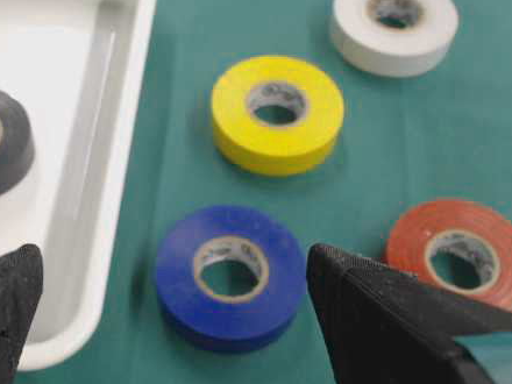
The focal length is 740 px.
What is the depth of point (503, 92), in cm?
44.8
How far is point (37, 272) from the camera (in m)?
0.166
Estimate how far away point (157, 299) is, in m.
0.372
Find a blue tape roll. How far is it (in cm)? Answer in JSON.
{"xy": [226, 325], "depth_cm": 34.6}
